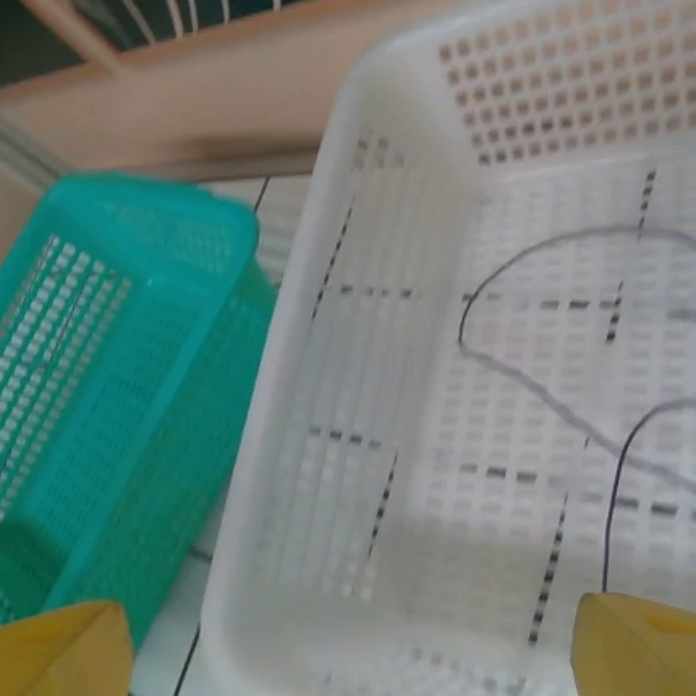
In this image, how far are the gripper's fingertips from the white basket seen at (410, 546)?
Approximately 10.2 in.
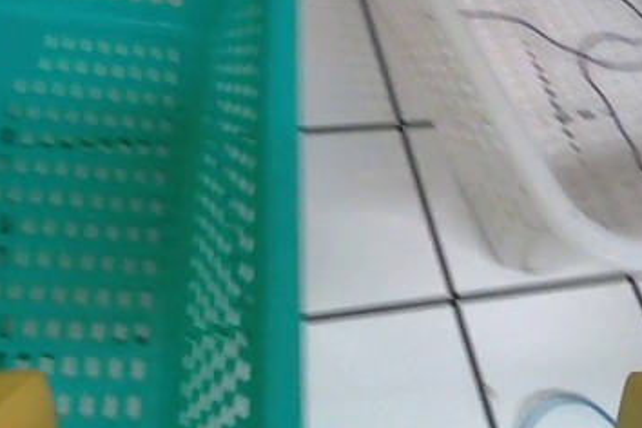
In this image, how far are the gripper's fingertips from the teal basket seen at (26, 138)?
Approximately 11.2 in.
